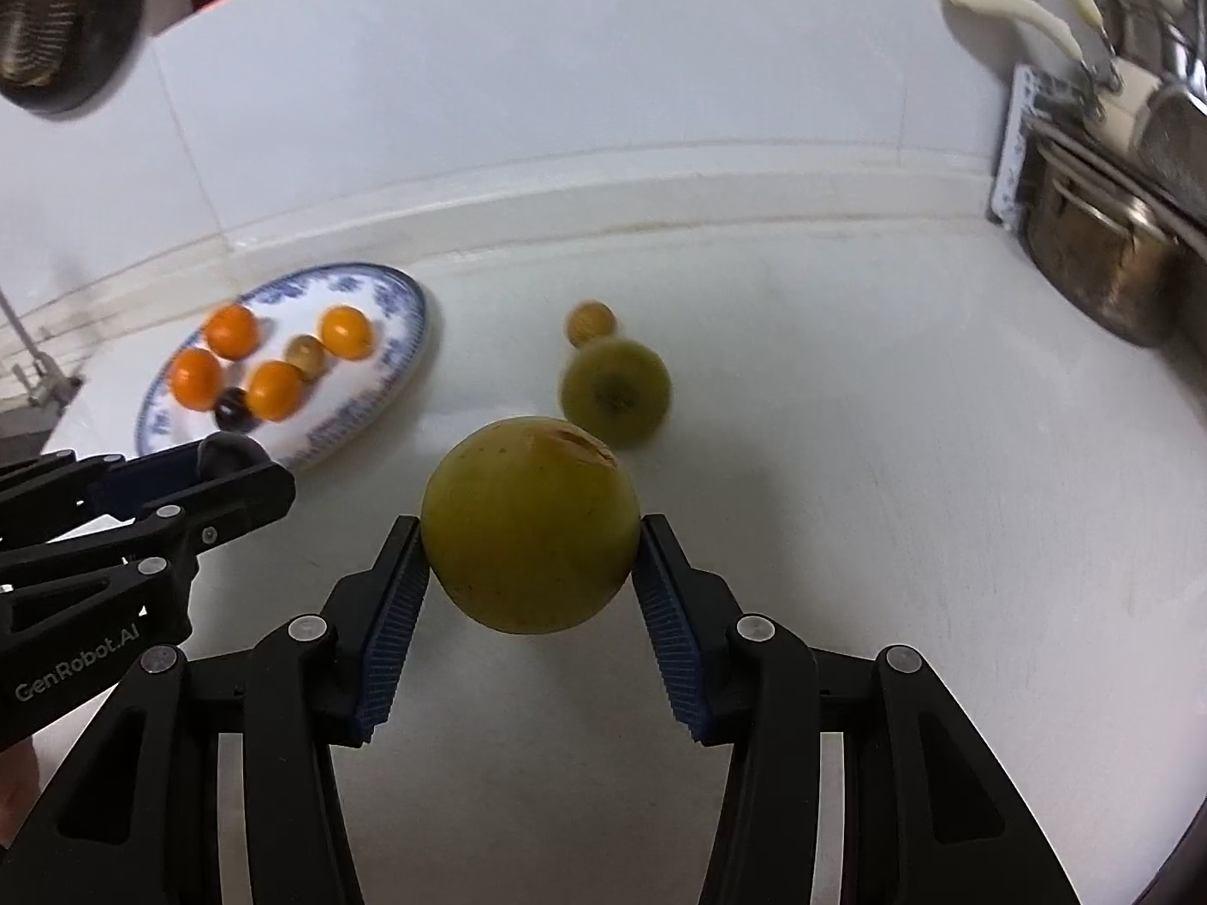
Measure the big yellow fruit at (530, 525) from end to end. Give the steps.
True span ≈ 4.5 cm
Edges: (421, 525), (639, 525)
Span in the image = 639 - 421 = 218 px
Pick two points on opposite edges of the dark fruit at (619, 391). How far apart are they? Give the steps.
True span ≈ 4.5 cm
Edges: (571, 359), (663, 420)
Span in the image = √((663 - 571)² + (420 - 359)²) = 110 px
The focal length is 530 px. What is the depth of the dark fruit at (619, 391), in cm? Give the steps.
Depth = focal length × true span / span in the image = 530 × 4.5 / 110 = 21.7 cm
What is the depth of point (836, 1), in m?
0.257
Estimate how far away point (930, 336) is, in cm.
25.2
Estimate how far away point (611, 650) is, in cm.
16.7
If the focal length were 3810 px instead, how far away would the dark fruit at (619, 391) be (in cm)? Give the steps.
Depth = focal length × true span / span in the image = 3810 × 4.5 / 110 = 155.9 cm
